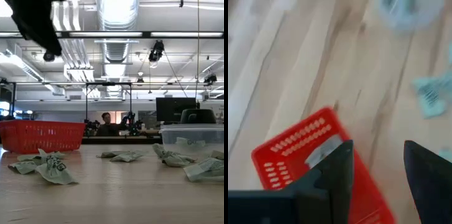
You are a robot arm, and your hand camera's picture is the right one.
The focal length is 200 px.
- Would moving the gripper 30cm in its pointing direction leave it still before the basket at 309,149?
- No
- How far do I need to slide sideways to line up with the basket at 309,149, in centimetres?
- 8.3cm to the left
